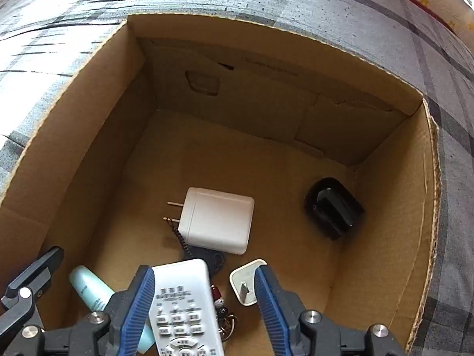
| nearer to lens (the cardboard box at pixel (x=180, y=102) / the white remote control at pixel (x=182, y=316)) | white remote control |
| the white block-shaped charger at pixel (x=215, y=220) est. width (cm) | 5.0 |
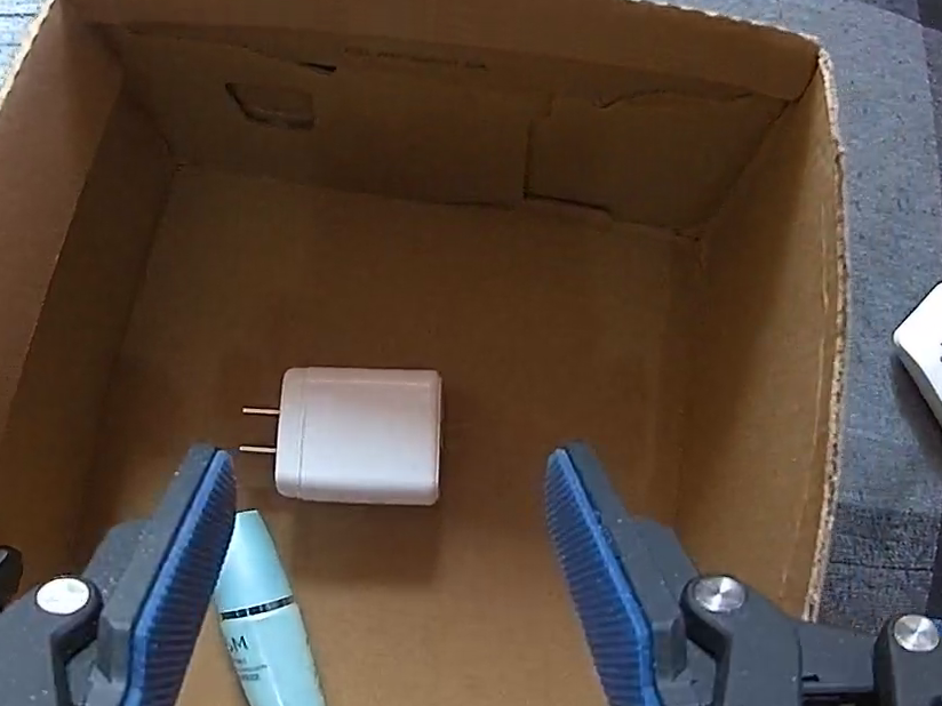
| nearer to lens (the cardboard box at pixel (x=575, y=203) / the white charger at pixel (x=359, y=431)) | white charger |
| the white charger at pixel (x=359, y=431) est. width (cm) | 5.0 |
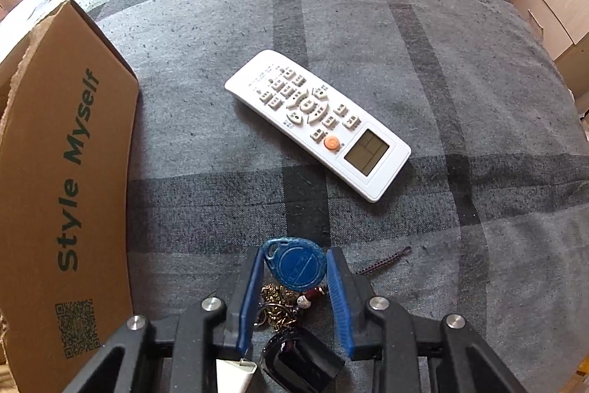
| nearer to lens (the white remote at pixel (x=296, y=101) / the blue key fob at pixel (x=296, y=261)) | blue key fob |
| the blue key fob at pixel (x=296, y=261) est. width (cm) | 2.7 |
